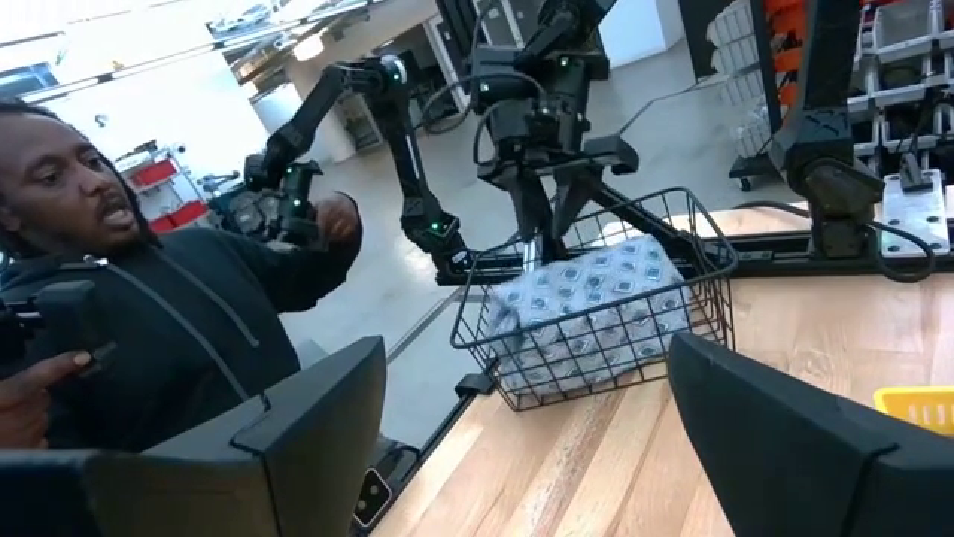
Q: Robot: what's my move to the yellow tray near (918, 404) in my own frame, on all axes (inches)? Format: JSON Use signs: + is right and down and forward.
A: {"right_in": 11.5, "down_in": 5.7, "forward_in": 7.1}
